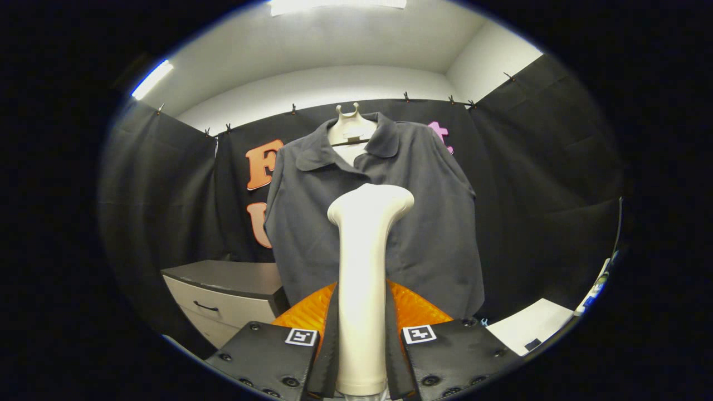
Let me know the depth of the steamer located at (365, 267).
Answer: 11.5 cm.
what depth is the dark shirt located at (429, 223) at
Answer: 35.2 cm.
Which of point (325, 313) or point (282, 106) is the shorter distance from the camera?
Answer: Point (325, 313).
Range to point (265, 179)?
Answer: 99.2 cm.
What's the depth to point (219, 124)?
Answer: 119.0 cm.
Depth to point (277, 213), please.
Answer: 35.6 cm.
Distance from camera to point (466, 146): does it exceed 68 cm? (Y/N)
Answer: Y.
